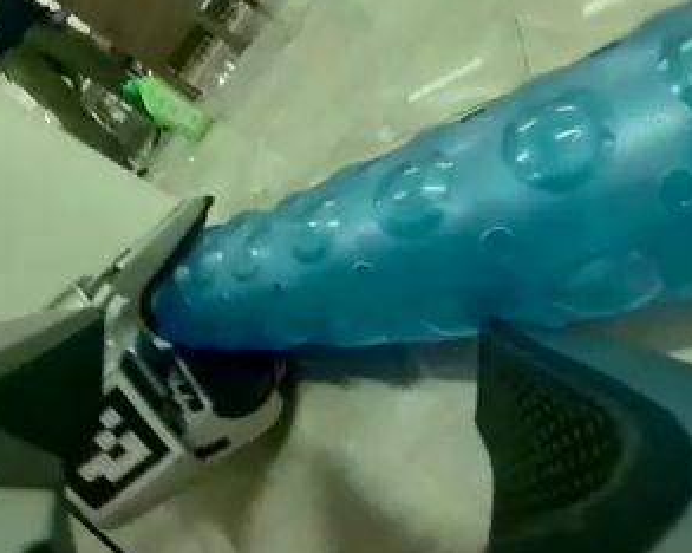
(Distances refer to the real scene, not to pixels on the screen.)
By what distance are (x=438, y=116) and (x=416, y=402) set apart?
0.178 m

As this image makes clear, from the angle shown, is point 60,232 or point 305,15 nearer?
point 60,232

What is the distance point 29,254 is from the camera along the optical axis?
0.857 ft

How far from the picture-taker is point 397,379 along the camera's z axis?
18.2cm

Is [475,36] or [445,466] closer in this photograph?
[445,466]

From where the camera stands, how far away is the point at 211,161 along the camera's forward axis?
0.644 meters

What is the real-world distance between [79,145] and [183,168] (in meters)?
0.558

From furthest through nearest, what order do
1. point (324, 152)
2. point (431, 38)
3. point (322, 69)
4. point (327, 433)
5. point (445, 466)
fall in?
point (322, 69) > point (324, 152) > point (431, 38) > point (327, 433) > point (445, 466)

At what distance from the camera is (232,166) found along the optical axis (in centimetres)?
51.7

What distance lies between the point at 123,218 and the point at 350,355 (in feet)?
0.881

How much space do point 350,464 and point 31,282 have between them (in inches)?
11.91

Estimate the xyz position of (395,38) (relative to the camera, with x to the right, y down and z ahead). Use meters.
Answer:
(0.059, -0.232, 0.312)

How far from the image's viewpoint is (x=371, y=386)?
0.190m

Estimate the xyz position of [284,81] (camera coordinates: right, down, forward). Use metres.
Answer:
(-0.094, -0.311, 0.518)

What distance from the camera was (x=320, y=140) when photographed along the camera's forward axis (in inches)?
13.66

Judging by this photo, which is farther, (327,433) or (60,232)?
(60,232)

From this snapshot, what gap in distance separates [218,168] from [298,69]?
0.731 ft

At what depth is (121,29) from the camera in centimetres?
95.4

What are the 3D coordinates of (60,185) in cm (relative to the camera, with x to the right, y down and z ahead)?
(-27.4, -7.0, 27.6)

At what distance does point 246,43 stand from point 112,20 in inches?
22.36

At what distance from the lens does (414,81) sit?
267mm

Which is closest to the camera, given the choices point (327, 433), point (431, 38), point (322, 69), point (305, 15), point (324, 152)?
point (327, 433)

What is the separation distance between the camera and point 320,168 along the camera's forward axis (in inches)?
12.74
